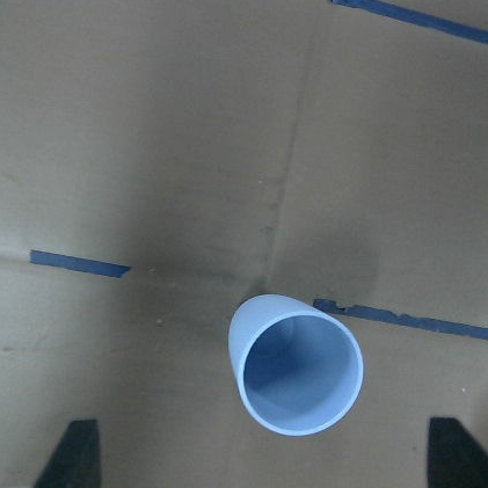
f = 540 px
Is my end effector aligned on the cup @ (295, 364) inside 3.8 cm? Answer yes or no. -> no
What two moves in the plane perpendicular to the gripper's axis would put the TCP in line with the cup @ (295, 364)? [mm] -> right by 41 mm, down by 72 mm
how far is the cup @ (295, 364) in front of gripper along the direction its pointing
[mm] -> 245 mm
